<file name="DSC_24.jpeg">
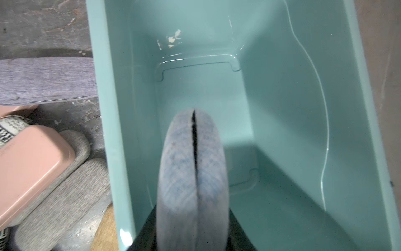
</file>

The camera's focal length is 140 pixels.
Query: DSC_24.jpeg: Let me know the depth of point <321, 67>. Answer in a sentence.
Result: It's about 0.149 meters away.
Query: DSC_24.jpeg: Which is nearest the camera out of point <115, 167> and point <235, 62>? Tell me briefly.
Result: Point <115, 167>, I think.
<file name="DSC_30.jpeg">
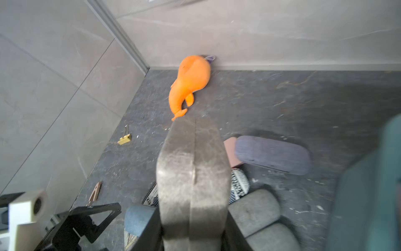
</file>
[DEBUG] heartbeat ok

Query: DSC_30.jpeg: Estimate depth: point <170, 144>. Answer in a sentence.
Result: That's 0.066 meters.
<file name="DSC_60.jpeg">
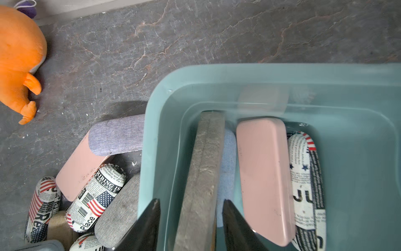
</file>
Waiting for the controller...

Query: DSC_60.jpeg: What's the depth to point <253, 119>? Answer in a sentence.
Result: That's 0.210 meters.
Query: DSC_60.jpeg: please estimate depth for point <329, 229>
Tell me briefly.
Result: Roughly 0.182 meters.
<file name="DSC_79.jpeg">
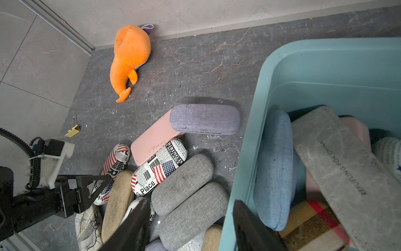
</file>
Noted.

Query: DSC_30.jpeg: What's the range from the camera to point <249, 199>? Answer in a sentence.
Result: I'd say 0.305 meters.
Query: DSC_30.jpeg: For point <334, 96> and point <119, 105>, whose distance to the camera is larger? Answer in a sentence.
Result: It would be point <119, 105>.
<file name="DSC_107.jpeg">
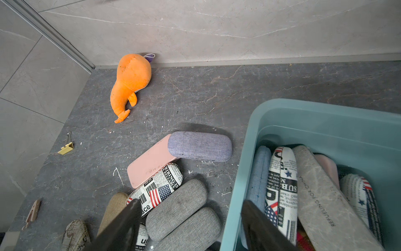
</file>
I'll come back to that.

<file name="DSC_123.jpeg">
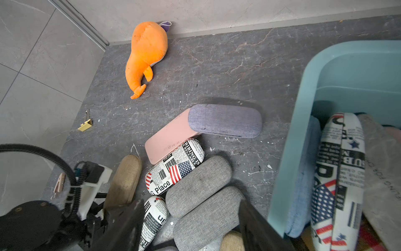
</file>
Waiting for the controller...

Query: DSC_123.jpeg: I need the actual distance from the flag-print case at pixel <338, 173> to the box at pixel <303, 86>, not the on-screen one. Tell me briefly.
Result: Approximately 0.094 meters.
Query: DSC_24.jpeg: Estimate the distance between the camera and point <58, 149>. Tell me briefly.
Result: Approximately 0.199 meters.
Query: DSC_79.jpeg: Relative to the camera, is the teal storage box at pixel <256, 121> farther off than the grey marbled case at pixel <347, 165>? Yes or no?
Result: no
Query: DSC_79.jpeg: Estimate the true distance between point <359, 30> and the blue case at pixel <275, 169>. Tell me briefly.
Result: 0.351 meters or so.
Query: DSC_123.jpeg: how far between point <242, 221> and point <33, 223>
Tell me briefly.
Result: Close to 0.274 meters.
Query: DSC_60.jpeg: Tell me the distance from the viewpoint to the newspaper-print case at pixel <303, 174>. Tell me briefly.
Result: Somewhere near 0.183 meters.
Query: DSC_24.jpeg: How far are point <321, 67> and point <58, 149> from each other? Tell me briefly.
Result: Best guess: 0.341 meters.
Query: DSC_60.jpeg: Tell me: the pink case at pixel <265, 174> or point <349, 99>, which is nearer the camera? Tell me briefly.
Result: Point <349, 99>.
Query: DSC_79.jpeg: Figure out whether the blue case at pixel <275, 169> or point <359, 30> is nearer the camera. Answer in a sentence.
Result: It's the blue case at pixel <275, 169>.
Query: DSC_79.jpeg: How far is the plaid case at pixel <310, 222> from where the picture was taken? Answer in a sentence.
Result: I'd estimate 0.186 meters.
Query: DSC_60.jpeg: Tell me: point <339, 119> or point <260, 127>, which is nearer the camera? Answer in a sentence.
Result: It's point <339, 119>.
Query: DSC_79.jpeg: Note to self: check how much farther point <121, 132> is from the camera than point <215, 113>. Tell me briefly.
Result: About 0.139 meters.
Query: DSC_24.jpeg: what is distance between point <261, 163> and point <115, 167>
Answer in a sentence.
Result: That's roughly 0.262 meters.
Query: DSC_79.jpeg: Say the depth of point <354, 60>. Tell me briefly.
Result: Looks like 0.140 meters.
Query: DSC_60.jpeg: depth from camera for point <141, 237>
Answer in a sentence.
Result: It's 0.062 meters away.
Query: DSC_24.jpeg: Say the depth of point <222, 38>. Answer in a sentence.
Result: It's about 0.257 meters away.
